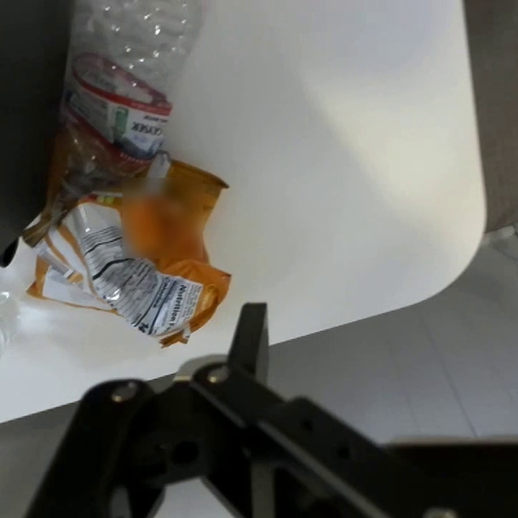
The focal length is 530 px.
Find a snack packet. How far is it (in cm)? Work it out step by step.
Position in the image: (124, 267)
Edge pixels: (67, 212), (228, 274)
Size in pixels = sqrt((228 - 67)^2 + (274 - 212)^2) = 173 px
Actual size ≈ 10.7 cm
Depth = focal length * actual size / size in pixels = 530 * 10.7 / 173 = 32.8 cm
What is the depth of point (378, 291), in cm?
47.0
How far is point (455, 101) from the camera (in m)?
0.40
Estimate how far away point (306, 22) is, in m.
0.36
